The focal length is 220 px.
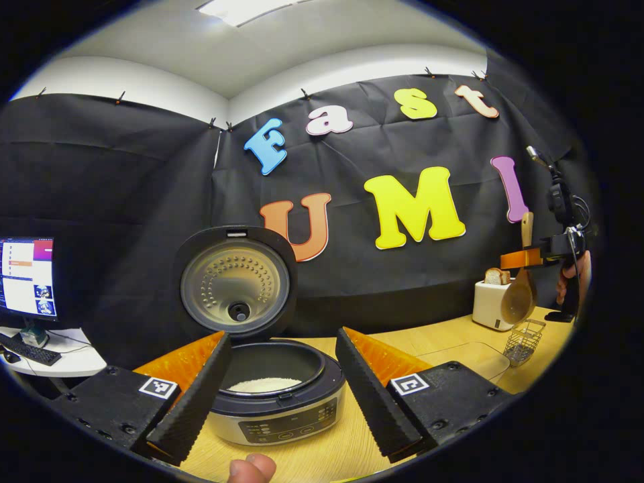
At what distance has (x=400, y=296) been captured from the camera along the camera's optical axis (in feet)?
2.13

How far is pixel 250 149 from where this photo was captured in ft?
3.08

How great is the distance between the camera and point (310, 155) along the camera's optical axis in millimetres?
832

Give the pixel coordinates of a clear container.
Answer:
(465, 359)

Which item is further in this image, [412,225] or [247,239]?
[412,225]

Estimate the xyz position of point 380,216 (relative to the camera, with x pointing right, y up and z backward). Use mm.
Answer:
(201, 95, -699)

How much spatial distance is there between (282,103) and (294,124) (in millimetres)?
264

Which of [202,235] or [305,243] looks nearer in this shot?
[202,235]

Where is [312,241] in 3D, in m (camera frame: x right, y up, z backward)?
(-0.033, 0.001, -0.778)

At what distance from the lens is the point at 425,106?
0.64 m

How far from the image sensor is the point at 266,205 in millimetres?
876

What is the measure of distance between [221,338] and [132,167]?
95.7 cm

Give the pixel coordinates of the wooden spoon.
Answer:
[518,298]

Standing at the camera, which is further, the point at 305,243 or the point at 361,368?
the point at 305,243

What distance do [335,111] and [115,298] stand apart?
1.31 meters

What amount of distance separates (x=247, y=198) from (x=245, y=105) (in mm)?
1289

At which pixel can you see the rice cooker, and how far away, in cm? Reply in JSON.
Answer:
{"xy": [277, 396], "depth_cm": 16.6}

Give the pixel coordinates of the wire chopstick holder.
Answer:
(524, 341)

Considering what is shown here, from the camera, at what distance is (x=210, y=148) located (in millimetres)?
956

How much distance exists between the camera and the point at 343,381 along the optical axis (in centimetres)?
20.6

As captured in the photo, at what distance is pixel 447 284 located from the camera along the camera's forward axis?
0.60 m

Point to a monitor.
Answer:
[17,275]
